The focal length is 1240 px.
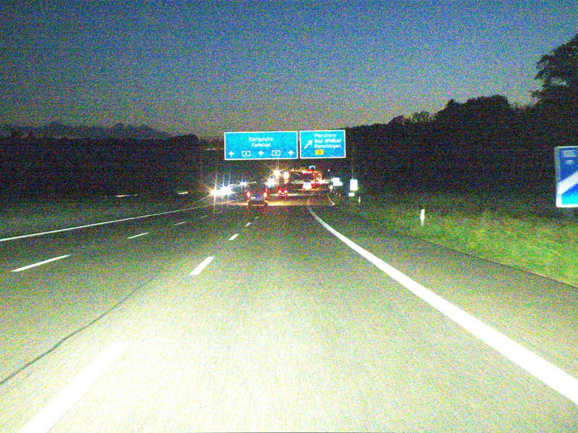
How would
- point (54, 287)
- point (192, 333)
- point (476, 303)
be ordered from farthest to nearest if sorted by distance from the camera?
point (54, 287), point (476, 303), point (192, 333)

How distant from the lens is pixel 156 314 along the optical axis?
15.6 meters

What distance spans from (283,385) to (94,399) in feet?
5.17

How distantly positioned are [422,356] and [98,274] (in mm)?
12316

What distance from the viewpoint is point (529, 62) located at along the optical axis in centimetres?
3055

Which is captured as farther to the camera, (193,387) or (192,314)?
(192,314)

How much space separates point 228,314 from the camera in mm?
15789

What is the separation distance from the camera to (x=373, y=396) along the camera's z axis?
939 centimetres

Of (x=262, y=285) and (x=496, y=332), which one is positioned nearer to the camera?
(x=496, y=332)

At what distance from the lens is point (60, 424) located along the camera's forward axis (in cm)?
812

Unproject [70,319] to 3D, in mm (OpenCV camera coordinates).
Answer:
(-2634, 1241, 14957)

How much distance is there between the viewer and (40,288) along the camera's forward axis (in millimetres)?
19598

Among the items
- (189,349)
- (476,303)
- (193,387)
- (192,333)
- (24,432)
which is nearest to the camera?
(24,432)

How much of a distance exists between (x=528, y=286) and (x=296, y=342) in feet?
30.8

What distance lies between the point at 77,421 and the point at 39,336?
4966 mm

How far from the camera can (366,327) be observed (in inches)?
566

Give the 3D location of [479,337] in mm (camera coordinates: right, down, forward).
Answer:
(2082, 1313, 13516)

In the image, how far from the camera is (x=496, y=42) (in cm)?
3088

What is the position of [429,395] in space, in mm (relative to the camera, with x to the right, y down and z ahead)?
(1089, 1383, 9608)

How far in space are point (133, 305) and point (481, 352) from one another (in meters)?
6.12

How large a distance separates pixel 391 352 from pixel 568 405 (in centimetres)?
314

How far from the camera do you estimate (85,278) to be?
72.3 feet

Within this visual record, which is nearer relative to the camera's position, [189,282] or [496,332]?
[496,332]
